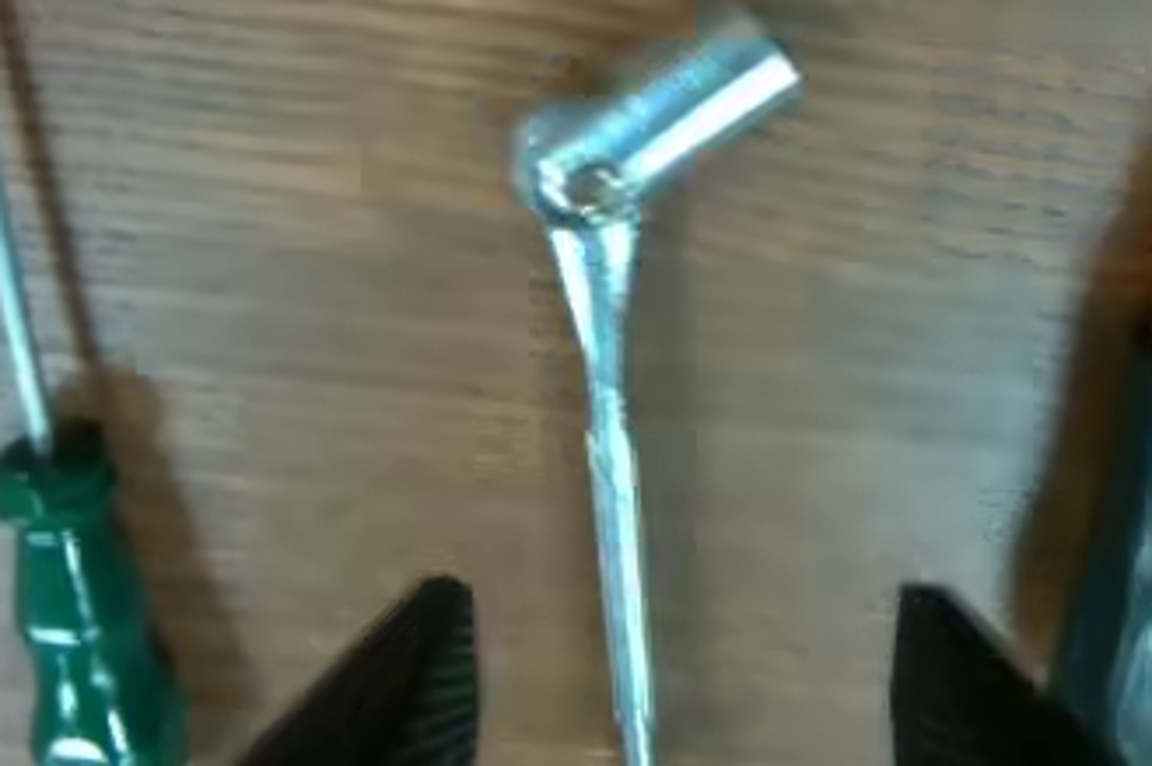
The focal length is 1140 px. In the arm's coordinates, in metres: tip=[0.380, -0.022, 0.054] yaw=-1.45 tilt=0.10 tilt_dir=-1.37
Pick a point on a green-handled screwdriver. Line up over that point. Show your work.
Green-handled screwdriver: pixel (110, 704)
Spot straight below the gripper: (642, 282)
Gap right in the picture ≈ -0.077 m
Gap up in the picture ≈ -0.059 m
Picture right, in the arm's axes = (cos(yaw), sin(yaw)) = (cos(-1.45), sin(-1.45)) = (0.121, -0.993)
Picture up, in the arm's axes = (-sin(yaw), cos(yaw)) = (0.993, 0.121)
Move = gap right * picture right + gap up * picture up = -0.077 * (0.121, -0.993) + (-0.059) * (0.993, 0.121) = (-0.068, 0.069) m
Goal = tip + move = (0.380, -0.022) + (-0.068, 0.069) = (0.312, 0.047) m
Distance to move = sqrt((-0.068)^2 + 0.069^2) = 0.097 m
Lined up already (within 0.02 m)? 0.097 >= 0.02, so no
